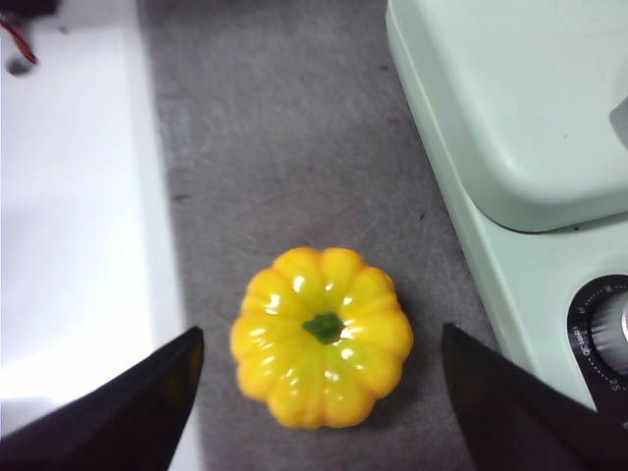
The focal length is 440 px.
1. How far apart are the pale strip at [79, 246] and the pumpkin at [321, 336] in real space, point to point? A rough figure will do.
158 millimetres
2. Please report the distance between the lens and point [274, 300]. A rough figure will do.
188 millimetres
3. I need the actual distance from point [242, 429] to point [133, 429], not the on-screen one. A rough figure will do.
144 millimetres
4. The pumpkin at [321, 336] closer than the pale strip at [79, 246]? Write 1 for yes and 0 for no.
1
